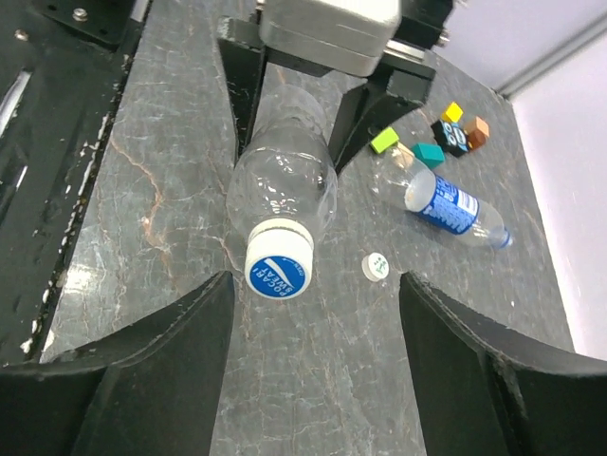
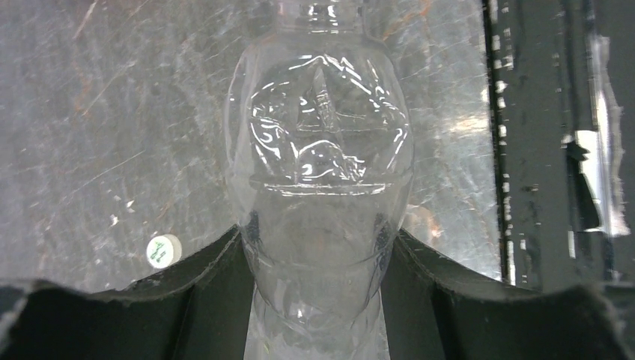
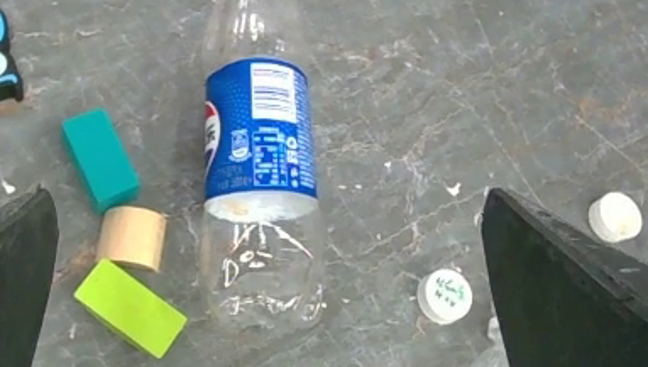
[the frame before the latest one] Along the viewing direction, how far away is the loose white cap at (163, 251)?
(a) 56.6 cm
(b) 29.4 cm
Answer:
b
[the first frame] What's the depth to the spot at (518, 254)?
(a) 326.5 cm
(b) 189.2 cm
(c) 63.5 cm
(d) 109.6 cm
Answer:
c
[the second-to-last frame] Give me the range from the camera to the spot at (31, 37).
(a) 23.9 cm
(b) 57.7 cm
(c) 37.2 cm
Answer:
c
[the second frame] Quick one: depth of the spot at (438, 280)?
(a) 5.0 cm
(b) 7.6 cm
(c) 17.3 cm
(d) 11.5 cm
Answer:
b
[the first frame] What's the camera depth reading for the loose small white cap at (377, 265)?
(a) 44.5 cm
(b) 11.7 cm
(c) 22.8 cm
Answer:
a
